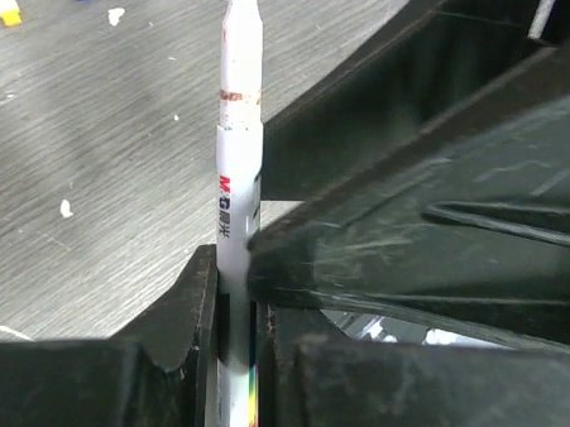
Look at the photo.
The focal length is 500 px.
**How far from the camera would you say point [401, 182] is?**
8.5 centimeters

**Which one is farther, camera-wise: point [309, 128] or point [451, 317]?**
point [309, 128]

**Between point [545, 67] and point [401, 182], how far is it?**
2.9 centimeters

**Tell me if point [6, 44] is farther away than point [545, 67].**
yes

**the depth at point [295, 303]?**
9.9 centimeters

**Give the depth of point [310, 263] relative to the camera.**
9.4 centimeters

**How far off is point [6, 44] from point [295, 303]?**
21.4 centimeters

